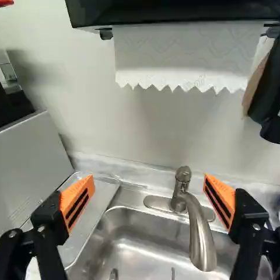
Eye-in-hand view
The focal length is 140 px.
For this image, determine the depth of the faucet at (x=195, y=225). Report lengths in meters.
roughly 0.261 metres

please estimate depth for the spot at pixel (x=37, y=232)
Report lengths in meters.
roughly 0.100 metres

Estimate the distance from the camera to the spot at pixel (x=267, y=38). Report lengths in meters.
roughly 0.284 metres

Guess how far the spot at pixel (x=56, y=148) is from the lens. Report lengths in meters.
roughly 0.546 metres

From where the camera stands, is the spot at pixel (x=116, y=238) or the spot at pixel (x=220, y=14) closer?
the spot at pixel (x=220, y=14)

Where along the depth axis is the spot at pixel (x=244, y=229), counting from the camera, in meters?
roughly 0.097 metres

In this image, is the spot at pixel (x=16, y=202) over 0.8 metres away from the camera?
nope

